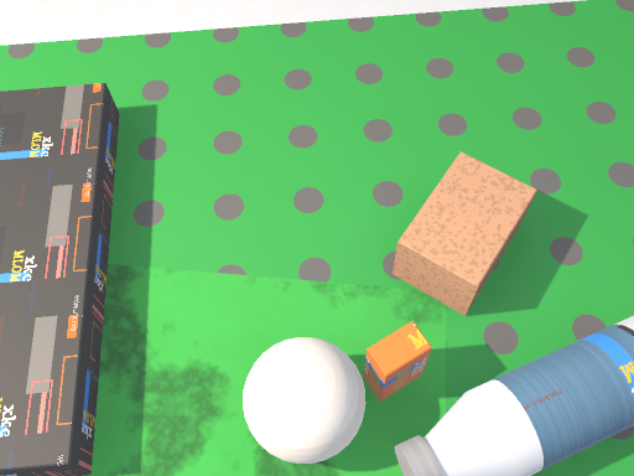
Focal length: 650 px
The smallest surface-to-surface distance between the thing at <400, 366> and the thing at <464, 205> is 4cm.
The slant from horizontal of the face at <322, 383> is 20°.
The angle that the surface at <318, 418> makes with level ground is 36°.
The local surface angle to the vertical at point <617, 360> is 79°.
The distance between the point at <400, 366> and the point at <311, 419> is 5cm.
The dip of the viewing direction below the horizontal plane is 61°.
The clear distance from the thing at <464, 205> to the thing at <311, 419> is 7cm.
